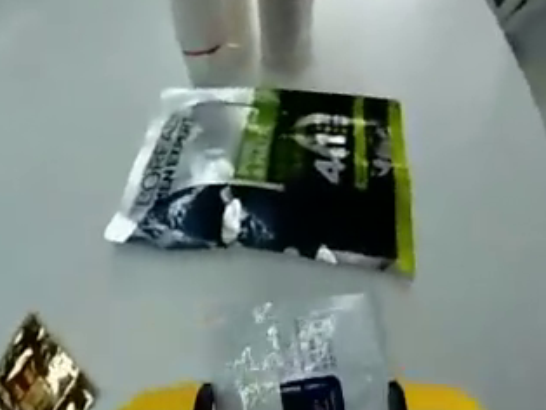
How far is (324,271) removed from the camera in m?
0.172

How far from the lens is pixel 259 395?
0.398 ft

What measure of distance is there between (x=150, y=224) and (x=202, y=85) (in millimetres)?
107

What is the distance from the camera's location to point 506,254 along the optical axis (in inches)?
6.77

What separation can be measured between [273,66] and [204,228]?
0.430 ft

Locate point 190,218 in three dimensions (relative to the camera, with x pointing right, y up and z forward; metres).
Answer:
(-0.042, -0.006, 0.186)

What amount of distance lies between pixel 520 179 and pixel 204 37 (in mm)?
216

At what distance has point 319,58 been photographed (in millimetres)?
256

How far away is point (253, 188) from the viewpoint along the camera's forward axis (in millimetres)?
193

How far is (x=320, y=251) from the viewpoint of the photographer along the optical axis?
17.6cm

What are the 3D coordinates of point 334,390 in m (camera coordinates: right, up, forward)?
(0.022, -0.066, 0.118)

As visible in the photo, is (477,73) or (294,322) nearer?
(294,322)

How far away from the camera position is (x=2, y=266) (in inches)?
7.06

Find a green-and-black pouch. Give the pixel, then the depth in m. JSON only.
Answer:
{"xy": [279, 179], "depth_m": 0.195}

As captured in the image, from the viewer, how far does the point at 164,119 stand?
0.227 meters

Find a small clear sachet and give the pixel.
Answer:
[296, 374]

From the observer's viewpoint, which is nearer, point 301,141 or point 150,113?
point 301,141

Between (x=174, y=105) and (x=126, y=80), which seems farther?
(x=126, y=80)

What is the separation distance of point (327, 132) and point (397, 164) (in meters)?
0.044

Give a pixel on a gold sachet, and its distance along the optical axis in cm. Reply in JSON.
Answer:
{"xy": [39, 388], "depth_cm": 14.3}
